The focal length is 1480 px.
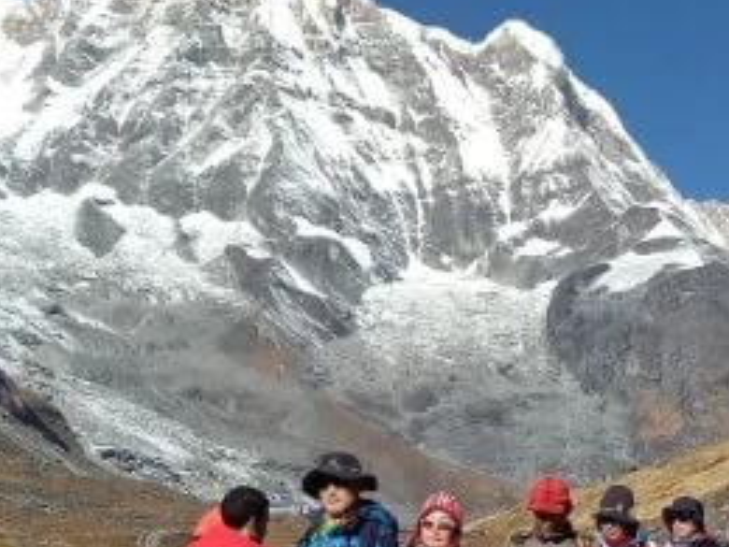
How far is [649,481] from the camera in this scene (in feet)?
218

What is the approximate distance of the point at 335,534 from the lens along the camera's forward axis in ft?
26.2

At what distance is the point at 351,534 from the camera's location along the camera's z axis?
26.3ft

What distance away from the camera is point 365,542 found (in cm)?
801

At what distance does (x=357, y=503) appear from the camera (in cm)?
808

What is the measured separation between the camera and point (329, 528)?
800 centimetres

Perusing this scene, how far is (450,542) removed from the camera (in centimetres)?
885
